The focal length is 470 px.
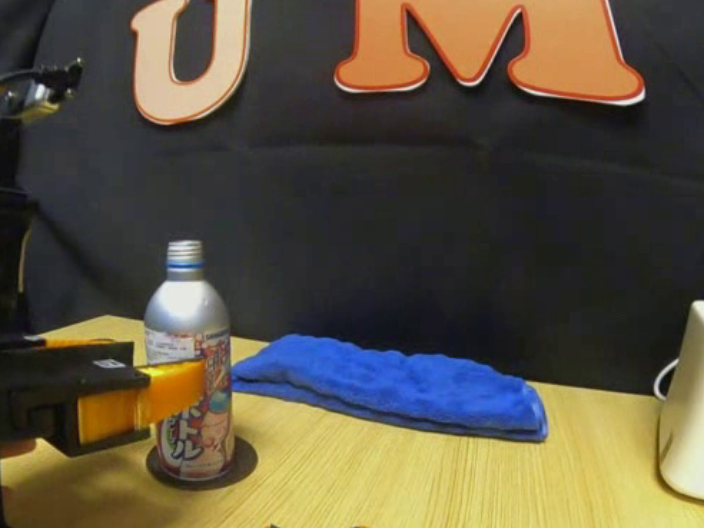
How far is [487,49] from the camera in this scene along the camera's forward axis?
0.468 metres

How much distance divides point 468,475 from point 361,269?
33.5 centimetres

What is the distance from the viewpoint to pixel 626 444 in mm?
378

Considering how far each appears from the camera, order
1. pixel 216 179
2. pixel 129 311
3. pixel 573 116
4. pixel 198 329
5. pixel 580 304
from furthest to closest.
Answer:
pixel 129 311, pixel 216 179, pixel 580 304, pixel 573 116, pixel 198 329

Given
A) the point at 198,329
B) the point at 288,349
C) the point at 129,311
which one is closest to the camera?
the point at 198,329

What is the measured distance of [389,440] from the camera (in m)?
0.406

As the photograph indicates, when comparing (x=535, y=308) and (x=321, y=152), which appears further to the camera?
(x=321, y=152)

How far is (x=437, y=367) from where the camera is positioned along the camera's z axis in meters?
0.548

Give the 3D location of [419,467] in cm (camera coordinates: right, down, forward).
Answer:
(6.3, 19.7, 35.7)

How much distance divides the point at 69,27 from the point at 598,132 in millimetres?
1019

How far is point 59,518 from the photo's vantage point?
0.756ft

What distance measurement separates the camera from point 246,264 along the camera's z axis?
0.665 metres

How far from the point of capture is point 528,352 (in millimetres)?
538

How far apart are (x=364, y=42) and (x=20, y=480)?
66.1cm

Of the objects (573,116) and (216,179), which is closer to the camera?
(573,116)

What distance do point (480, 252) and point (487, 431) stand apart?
0.236m

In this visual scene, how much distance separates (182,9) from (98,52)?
23.0 cm

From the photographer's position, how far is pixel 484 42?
46.7cm

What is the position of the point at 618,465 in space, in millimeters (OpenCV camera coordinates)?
(260, 200, 338)

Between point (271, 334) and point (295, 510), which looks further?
point (271, 334)

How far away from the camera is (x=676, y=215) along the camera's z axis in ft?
1.361

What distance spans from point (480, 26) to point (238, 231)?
46.4cm

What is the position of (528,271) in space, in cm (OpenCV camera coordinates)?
(20.9, 0.4, 51.4)
